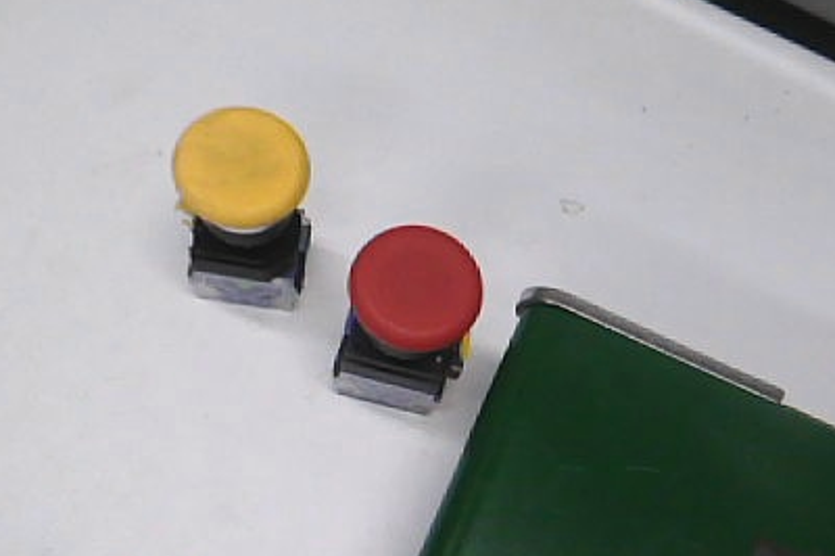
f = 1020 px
To fit around the red button near [414, 276], the fingers should spread 3.7 cm.
The range from the camera to the red button near [414, 276] is 28.7 cm.
